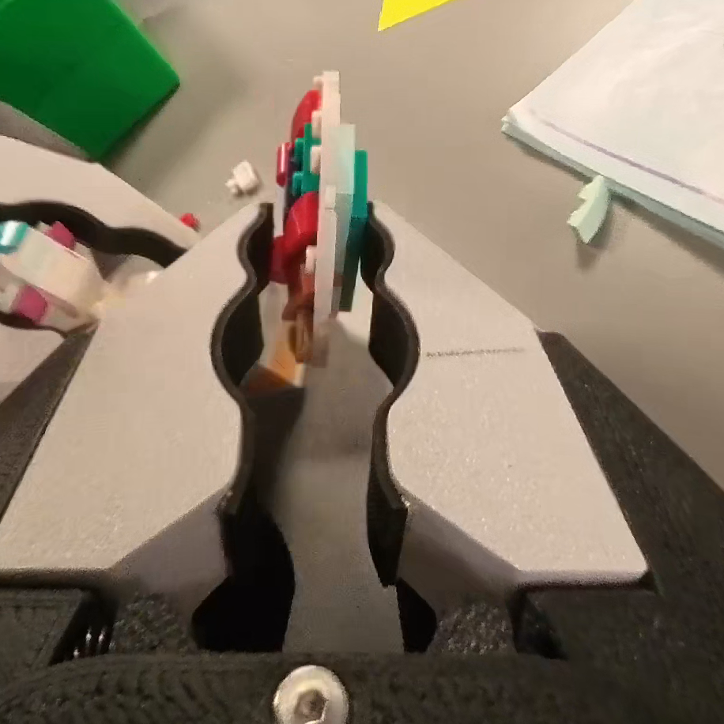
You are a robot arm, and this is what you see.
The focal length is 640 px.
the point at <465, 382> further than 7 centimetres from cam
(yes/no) Yes
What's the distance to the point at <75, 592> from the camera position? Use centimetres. 6.5 centimetres, roughly.
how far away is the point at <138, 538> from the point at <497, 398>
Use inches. Estimated: 1.9 inches.
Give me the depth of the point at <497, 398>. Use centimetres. The point at <497, 398> sits about 8.7 centimetres away.
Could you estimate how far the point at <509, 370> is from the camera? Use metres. The point at <509, 370> sits about 0.091 metres away.
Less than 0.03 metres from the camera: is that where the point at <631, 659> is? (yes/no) No
